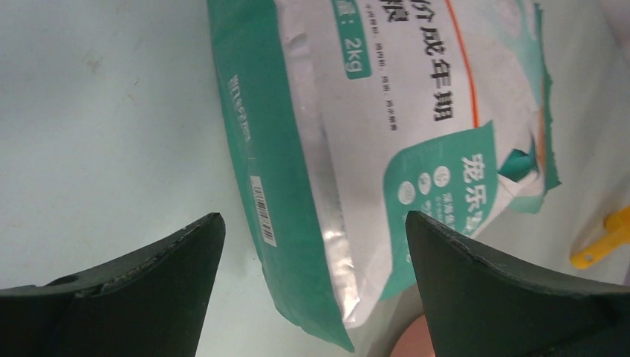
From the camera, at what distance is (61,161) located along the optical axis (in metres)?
0.19

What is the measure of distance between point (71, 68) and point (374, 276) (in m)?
0.21

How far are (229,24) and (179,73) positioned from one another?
0.07 m

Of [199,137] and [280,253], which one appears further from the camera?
[199,137]

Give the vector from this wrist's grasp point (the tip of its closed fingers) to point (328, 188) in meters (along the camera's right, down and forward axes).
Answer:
(0.007, -0.015, 0.003)

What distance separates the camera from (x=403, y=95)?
163 millimetres

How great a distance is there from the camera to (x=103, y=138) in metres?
0.20

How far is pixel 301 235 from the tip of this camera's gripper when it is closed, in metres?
0.02

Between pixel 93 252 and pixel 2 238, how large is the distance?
44 millimetres

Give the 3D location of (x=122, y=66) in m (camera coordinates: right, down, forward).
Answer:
(-0.122, -0.071, 0.199)

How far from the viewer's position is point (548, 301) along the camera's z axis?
0.06 metres

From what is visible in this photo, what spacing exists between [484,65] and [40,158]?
271mm

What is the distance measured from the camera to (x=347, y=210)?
0.16 metres

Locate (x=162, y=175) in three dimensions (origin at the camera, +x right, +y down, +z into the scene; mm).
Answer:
(-105, -3, 216)

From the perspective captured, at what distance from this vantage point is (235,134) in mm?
197

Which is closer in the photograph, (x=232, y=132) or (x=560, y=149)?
(x=232, y=132)

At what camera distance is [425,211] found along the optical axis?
0.18 meters

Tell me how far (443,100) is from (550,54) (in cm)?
37.9

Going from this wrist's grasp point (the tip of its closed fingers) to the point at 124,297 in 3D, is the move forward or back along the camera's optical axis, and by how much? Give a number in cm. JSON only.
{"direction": "back", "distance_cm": 7.5}

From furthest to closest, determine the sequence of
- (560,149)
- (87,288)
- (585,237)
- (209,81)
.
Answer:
(585,237) > (560,149) > (209,81) > (87,288)

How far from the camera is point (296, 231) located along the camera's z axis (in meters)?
0.17

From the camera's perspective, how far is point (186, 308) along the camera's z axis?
0.354 ft

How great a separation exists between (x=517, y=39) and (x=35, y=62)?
1.011 feet

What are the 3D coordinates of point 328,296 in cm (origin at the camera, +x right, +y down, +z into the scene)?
(0.6, 6.0, 16.5)

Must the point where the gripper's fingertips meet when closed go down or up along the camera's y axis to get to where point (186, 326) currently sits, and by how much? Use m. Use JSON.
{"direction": "down", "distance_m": 0.031}

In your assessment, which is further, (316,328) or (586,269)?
(586,269)

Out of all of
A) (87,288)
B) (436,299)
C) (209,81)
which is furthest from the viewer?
(209,81)
